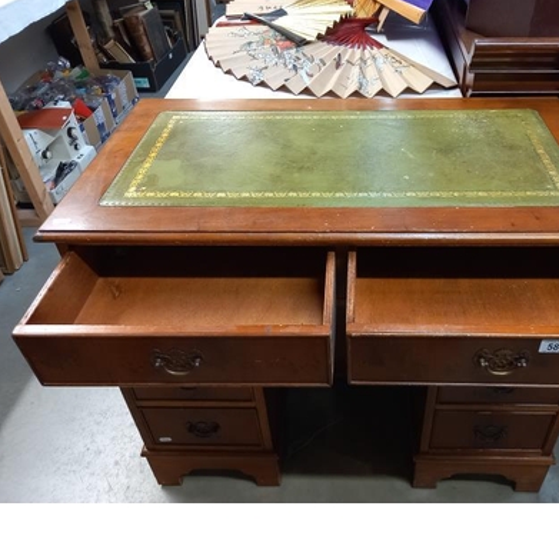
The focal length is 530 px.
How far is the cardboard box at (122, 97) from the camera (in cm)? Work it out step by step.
Edges: (104, 69), (118, 124)
Physical size: about 26.2 cm
Size in the image = sqrt((118 - 104)^2 + (124 - 69)^2) = 57 px
Depth = focal length * physical size / size in the image = 530 * 26.2 / 57 = 243.6 cm
